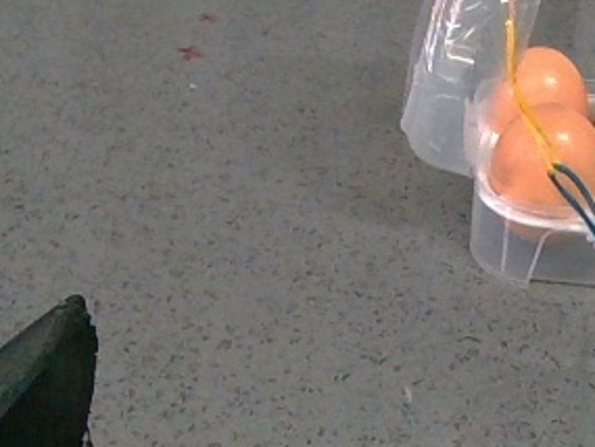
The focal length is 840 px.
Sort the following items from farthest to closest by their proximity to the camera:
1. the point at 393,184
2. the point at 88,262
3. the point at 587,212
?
the point at 393,184 > the point at 88,262 > the point at 587,212

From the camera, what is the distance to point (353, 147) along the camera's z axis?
1.276ft

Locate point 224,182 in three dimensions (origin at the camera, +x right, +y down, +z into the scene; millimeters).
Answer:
(-31, -18, 365)

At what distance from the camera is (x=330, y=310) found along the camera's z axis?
30.3 cm

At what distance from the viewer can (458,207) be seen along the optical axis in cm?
35.2

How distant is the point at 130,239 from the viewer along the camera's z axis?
335 mm

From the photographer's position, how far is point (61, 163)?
37.7 cm

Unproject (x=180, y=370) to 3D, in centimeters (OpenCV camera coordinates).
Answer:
(-3.8, 4.8, 28.1)

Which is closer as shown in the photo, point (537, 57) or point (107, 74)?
point (537, 57)

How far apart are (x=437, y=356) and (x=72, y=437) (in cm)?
20.2

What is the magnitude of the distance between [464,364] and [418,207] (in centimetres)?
8.8

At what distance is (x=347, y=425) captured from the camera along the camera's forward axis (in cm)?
26.3

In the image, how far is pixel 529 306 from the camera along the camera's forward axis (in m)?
0.304

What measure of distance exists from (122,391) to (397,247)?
0.119 m

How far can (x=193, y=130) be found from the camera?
15.76 inches

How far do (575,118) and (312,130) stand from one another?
14.1 cm

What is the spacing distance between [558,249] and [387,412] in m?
0.091

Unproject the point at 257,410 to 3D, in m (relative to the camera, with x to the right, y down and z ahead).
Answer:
(-0.012, 0.058, 0.268)

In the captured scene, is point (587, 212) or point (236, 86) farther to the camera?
point (236, 86)

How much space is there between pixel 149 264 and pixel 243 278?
0.037m

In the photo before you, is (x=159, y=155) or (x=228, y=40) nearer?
(x=159, y=155)

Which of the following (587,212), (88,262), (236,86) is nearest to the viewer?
(587,212)

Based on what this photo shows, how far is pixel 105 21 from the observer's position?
499 millimetres
